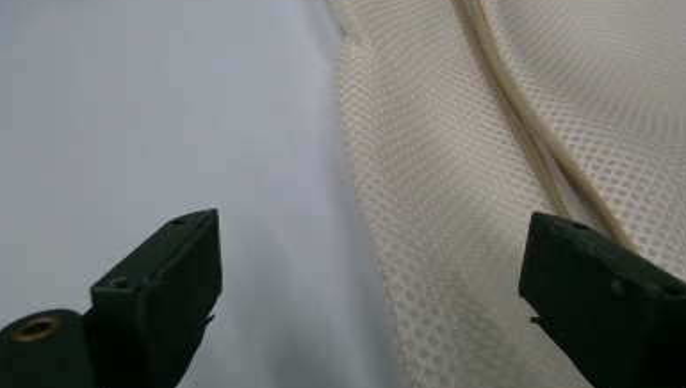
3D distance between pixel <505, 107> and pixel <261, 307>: 13 cm
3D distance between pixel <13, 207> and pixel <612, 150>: 23 cm
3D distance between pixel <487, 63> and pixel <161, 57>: 16 cm
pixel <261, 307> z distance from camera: 13 cm
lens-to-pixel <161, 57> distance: 19 cm
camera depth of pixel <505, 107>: 17 cm
